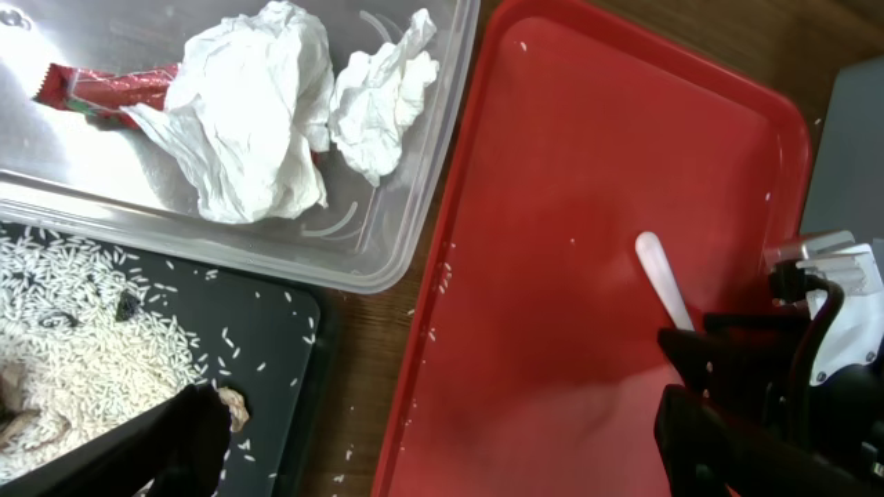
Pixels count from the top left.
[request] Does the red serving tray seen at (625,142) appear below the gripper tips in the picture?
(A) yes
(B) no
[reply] (B)
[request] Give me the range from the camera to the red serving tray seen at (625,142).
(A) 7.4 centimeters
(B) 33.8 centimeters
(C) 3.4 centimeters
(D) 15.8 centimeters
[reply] (B)
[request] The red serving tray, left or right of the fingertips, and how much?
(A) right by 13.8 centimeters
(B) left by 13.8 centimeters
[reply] (A)
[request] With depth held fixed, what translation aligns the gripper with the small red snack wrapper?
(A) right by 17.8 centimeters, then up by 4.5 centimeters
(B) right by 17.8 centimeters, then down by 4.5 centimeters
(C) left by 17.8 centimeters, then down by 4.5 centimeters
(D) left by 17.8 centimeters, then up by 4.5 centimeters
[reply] (D)
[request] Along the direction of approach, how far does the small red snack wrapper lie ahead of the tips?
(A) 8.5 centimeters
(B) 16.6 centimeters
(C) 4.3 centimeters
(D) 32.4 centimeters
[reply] (B)
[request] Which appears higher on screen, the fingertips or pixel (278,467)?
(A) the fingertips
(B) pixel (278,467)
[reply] (A)
